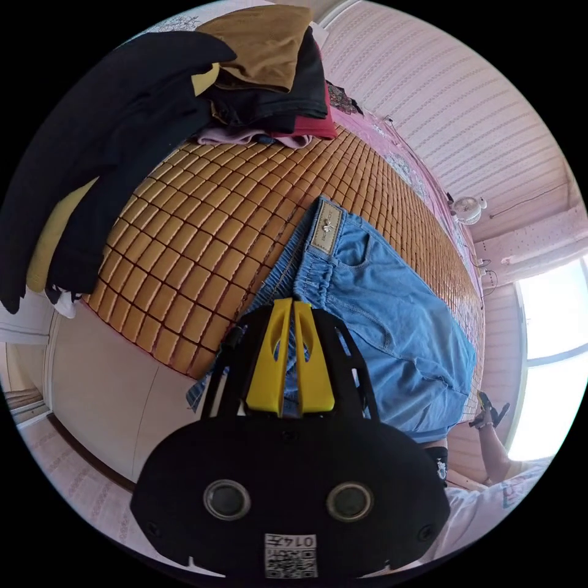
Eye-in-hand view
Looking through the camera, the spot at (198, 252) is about 22.0 centimeters away.
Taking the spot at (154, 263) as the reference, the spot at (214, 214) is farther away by 4.7 centimeters.
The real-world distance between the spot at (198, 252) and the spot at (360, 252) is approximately 29.2 centimeters.
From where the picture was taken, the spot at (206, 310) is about 21.2 centimeters away.
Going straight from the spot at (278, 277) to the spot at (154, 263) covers 18.7 centimeters.
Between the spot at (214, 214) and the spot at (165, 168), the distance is 16.4 centimeters.
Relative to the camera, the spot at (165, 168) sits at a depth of 21.1 centimeters.
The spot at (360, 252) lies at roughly 32.7 centimeters from the camera.
